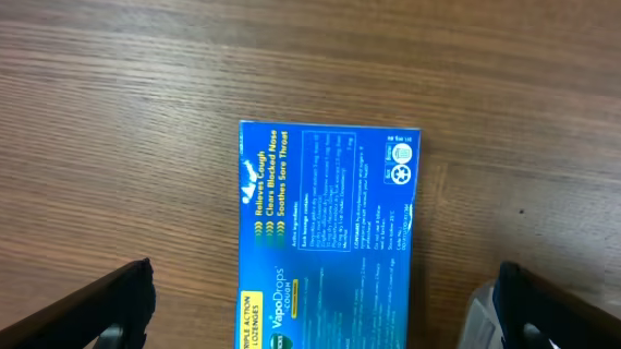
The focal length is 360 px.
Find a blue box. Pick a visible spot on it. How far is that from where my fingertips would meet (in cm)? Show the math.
Where the fingertips would meet: pixel (324, 279), depth ≈ 9.5 cm
Blue box: pixel (329, 176), depth ≈ 15.8 cm
Forward = object depth − fingertip depth = 15.8 − 9.5 = 6.3 cm
Right of the fingertips ≈ 0.2 cm
Down from the fingertips ≈ -2.4 cm
Total distance = √(forward² + right² + down²) = √(6.3² + 0.2² + (-2.4)²) = 6.7 cm
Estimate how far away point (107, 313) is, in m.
0.076
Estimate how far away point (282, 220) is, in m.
0.159
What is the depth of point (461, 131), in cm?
19.0
